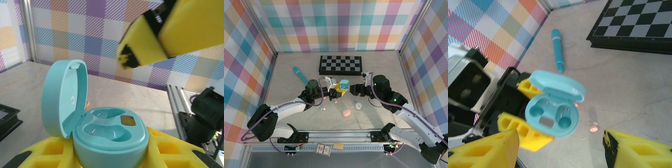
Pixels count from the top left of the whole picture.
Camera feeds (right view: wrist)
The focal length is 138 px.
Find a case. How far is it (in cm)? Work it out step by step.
Location: (551, 113)
Endpoints: (531, 99), (578, 110)
Apparent span = sqrt((578 - 531)**2 + (110 - 99)**2) = 48 px
Real span ~ 5.3 cm
Distance from the camera = focal length * real span / apparent span = 138 * 5.3 / 48 = 15.2 cm
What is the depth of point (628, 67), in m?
0.381
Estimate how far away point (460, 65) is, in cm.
12.6
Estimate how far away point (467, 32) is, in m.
0.606
